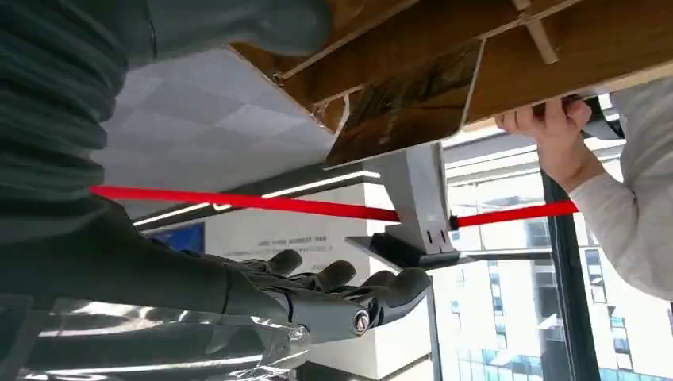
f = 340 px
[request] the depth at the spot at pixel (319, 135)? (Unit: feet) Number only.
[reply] 9.2
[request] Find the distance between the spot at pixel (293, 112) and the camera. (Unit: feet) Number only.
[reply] 7.6
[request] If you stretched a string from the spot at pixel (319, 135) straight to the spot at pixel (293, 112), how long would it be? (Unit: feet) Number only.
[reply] 1.7
